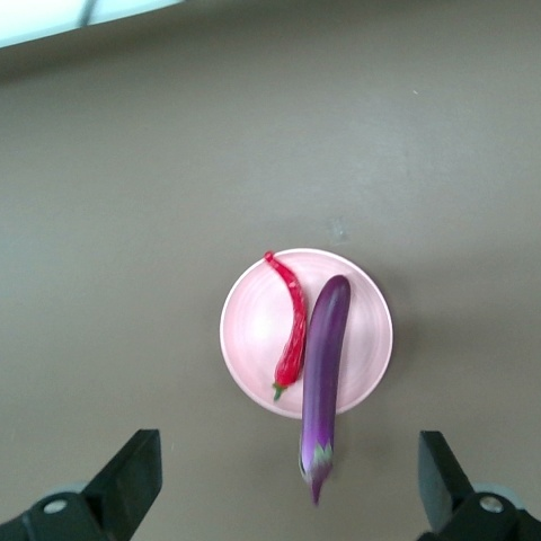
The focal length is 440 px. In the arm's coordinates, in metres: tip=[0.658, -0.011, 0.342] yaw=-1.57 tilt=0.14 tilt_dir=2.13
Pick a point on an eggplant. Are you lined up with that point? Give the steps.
Eggplant: pixel (327, 331)
Going straight down, the gripper lands at: (344, 284)
Gap right in the image ≈ -0.017 m
Gap up in the image ≈ -0.049 m
Image right, in the arm's axes = (cos(yaw), sin(yaw)) = (cos(-1.57), sin(-1.57)) = (0.001, -1.000)
Image up, in the arm's axes = (-sin(yaw), cos(yaw)) = (1.000, 0.001)
Move = gap right × image right + gap up × image up = -0.017 × (0.001, -1.000) + (-0.049) × (1.000, 0.001) = (-0.049, 0.017) m
New position = tip + move = (0.658, -0.011) + (-0.049, 0.017) = (0.609, 0.006) m
Distance to move = √((-0.049)² + 0.017²) = 0.052 m
Lined up (within 0.02 m)? 0.052 ≥ 0.02, so no
